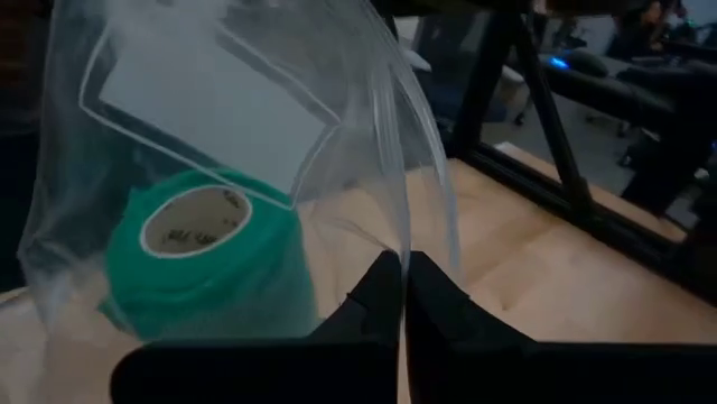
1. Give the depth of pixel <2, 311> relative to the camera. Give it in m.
0.270
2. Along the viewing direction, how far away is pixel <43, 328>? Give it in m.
0.265
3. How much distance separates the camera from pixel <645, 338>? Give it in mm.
370
